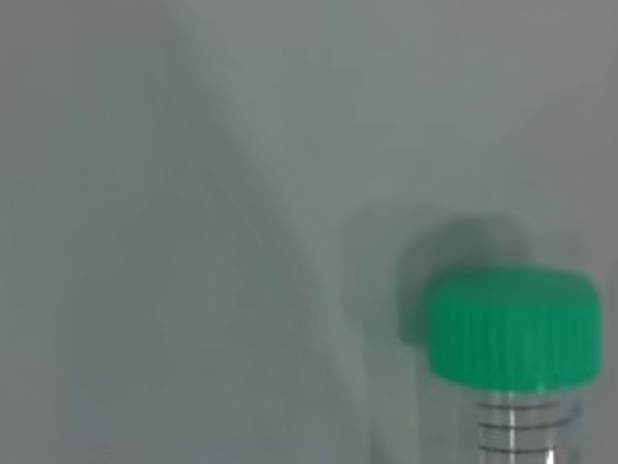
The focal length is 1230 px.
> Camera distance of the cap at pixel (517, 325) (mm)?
about 180 mm
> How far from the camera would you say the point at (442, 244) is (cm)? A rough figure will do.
about 20 cm
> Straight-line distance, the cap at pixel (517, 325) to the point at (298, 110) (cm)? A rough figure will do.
about 4 cm
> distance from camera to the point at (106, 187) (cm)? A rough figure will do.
about 17 cm
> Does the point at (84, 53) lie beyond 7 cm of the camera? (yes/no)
yes
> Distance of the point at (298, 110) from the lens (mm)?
about 181 mm
